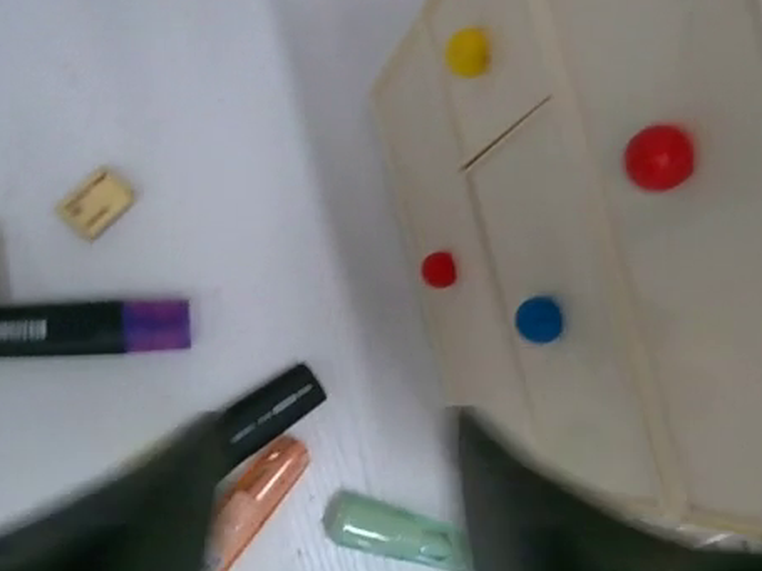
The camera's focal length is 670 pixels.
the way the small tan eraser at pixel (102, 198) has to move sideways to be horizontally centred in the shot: right.
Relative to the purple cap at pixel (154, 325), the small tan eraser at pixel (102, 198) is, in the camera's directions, 27 mm to the left, 63 mm up and 3 mm forward.
